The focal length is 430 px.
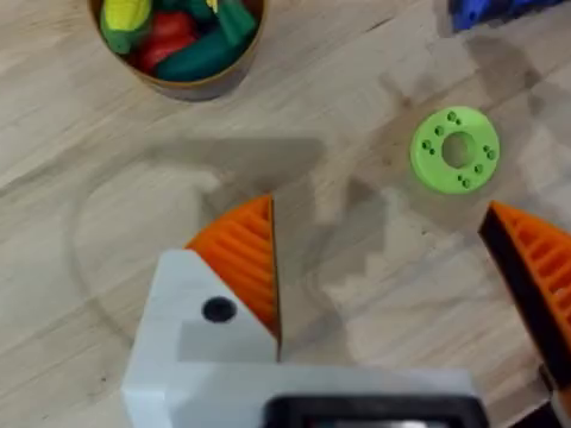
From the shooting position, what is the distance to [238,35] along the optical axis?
1.122ft

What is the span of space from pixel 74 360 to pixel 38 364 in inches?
1.34

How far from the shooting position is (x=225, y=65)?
0.36 meters

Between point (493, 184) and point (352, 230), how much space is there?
15.9cm

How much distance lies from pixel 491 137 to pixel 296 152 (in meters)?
0.20

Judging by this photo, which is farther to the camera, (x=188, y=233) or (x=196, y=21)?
(x=188, y=233)

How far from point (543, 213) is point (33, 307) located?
0.53 metres

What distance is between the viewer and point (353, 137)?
44.6 centimetres

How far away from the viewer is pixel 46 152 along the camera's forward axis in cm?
41.0

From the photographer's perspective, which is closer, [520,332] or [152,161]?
[152,161]

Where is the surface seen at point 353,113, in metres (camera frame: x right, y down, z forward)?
(0.070, -0.103, 0.445)

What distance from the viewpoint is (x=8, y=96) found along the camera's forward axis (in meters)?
0.40

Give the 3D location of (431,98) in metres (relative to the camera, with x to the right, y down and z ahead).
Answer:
(0.151, -0.120, 0.454)

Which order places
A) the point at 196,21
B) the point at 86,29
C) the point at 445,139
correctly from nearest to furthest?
the point at 196,21
the point at 86,29
the point at 445,139

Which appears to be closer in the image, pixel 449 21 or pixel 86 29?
pixel 86 29

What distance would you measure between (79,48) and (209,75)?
149 mm

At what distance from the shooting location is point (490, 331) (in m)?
0.47

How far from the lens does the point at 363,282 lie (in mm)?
453

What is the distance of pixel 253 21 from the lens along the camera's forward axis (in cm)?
33.6

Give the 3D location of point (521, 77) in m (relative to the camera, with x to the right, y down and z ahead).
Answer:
(0.249, -0.144, 0.465)

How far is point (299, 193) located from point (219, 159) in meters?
0.09

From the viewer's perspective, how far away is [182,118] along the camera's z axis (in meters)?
0.42

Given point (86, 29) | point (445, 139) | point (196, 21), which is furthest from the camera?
point (445, 139)
